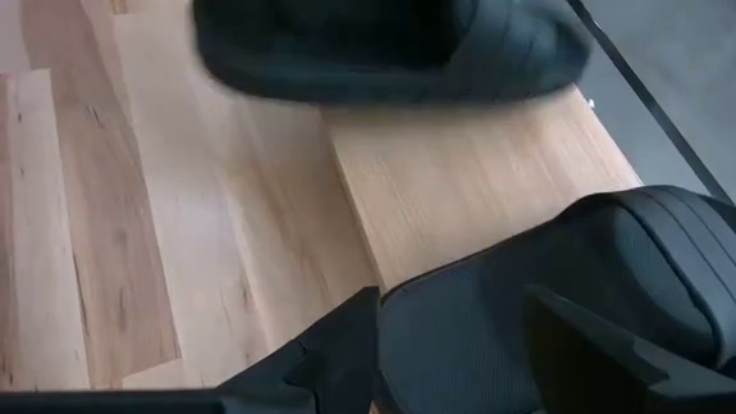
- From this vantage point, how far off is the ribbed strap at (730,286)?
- 20 centimeters
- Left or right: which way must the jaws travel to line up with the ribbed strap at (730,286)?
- right
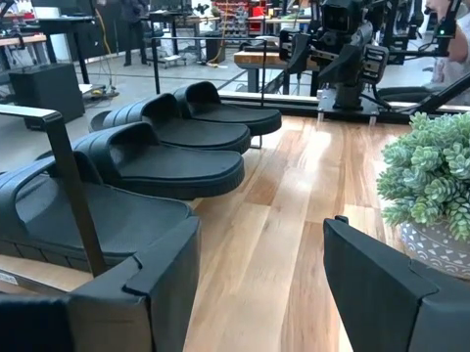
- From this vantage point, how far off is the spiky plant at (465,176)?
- 24 centimeters
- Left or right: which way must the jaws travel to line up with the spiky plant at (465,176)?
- right
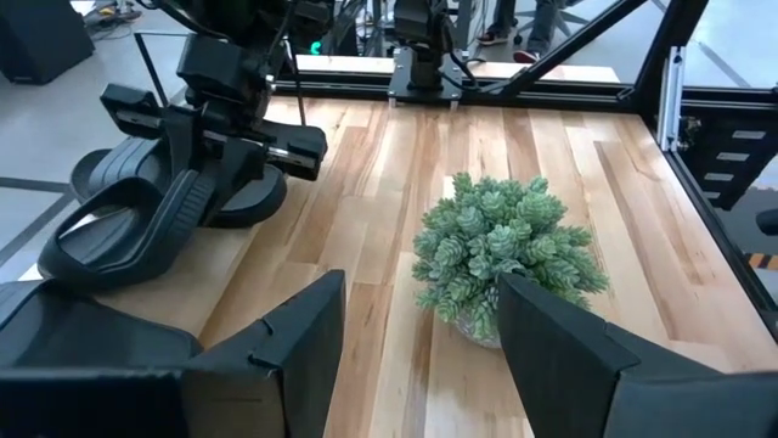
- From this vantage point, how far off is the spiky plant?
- 28 centimeters
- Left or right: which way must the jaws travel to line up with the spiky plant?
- right
